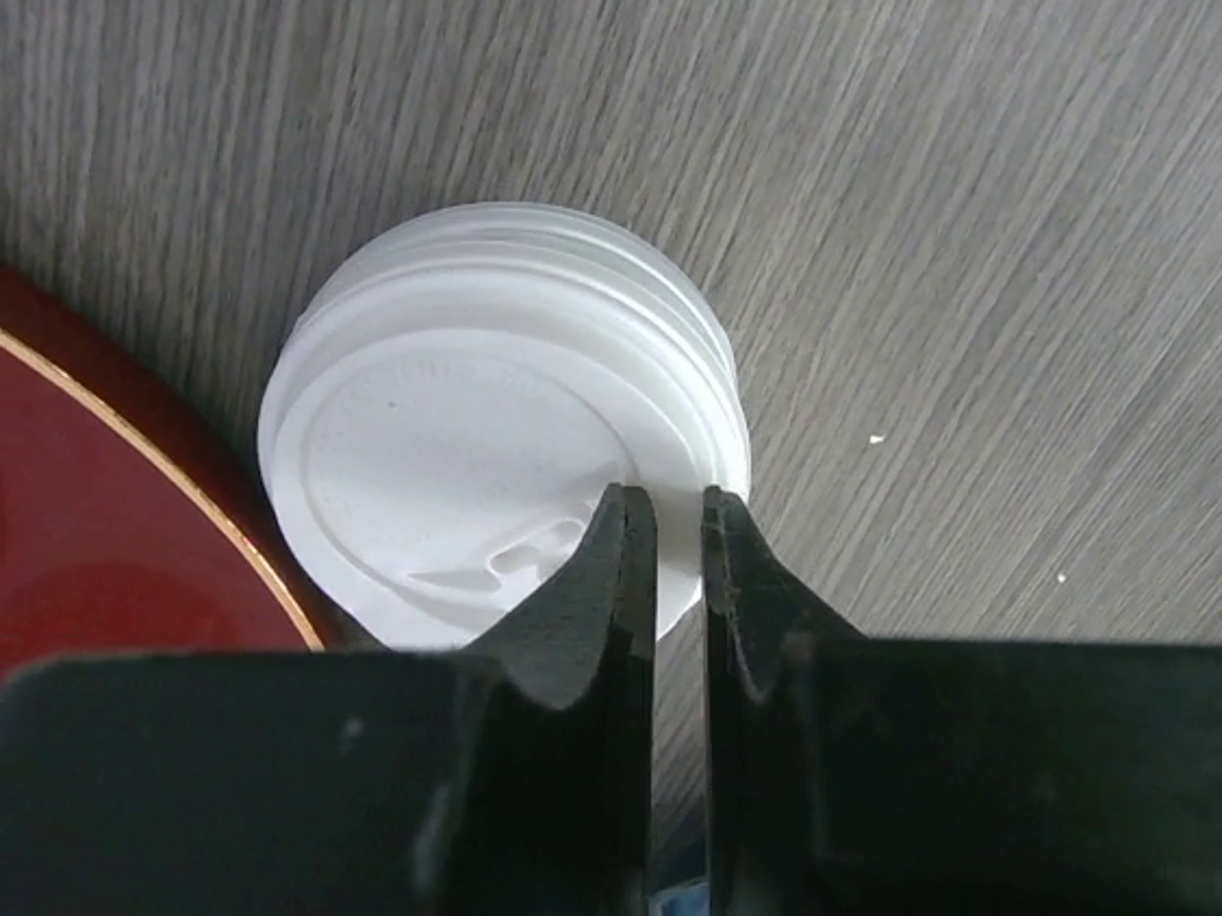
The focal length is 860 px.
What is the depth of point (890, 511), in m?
0.204
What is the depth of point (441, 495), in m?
0.142
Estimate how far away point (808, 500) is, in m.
0.199
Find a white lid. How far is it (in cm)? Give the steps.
Location: (456, 404)
Opposite edges: (261, 438), (738, 409)
Apparent size = sqrt((738 - 261)^2 + (438 - 409)^2) = 478 px
True size ≈ 8.0 cm
Depth = focal length * true size / apparent size = 860 * 8.0 / 478 = 14.4 cm
